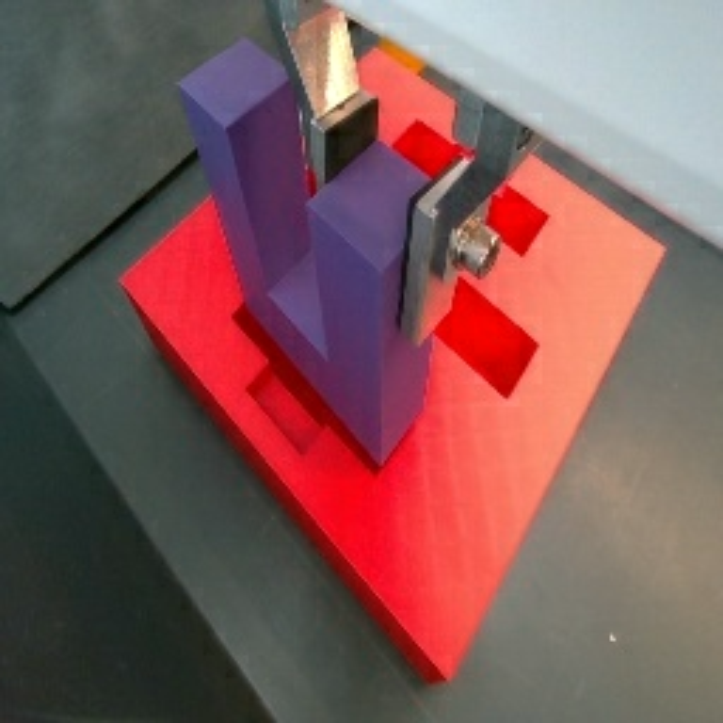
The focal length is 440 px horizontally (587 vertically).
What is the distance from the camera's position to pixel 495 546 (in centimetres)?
19.5

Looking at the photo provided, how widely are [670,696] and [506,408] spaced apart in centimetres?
13.5

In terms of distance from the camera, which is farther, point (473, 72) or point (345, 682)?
point (345, 682)

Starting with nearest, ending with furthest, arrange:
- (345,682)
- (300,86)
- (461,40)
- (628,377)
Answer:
(461,40) → (300,86) → (345,682) → (628,377)

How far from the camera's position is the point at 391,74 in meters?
0.33

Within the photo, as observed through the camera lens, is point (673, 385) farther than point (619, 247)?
Yes

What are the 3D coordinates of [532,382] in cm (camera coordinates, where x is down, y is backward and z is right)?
(0.7, -22.7, 9.2)

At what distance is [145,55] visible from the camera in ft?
1.10

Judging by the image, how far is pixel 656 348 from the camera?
299mm

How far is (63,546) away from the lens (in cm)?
18.9

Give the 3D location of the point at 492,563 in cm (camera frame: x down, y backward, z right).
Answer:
(6.5, -19.3, 6.1)

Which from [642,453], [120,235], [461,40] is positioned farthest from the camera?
[120,235]

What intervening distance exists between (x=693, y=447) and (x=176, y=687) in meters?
0.30

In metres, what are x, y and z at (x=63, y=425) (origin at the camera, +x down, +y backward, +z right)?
(0.027, -0.263, -0.174)

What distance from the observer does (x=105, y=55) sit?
32.2cm

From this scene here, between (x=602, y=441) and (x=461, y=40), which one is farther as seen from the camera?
(x=602, y=441)

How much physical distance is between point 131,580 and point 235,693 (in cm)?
6.4

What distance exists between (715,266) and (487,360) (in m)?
0.20

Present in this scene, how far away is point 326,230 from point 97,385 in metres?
0.22

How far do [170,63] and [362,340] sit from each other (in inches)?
11.85

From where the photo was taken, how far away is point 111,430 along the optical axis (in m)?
0.27

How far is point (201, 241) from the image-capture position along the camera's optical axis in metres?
0.26

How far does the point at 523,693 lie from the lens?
0.22 m
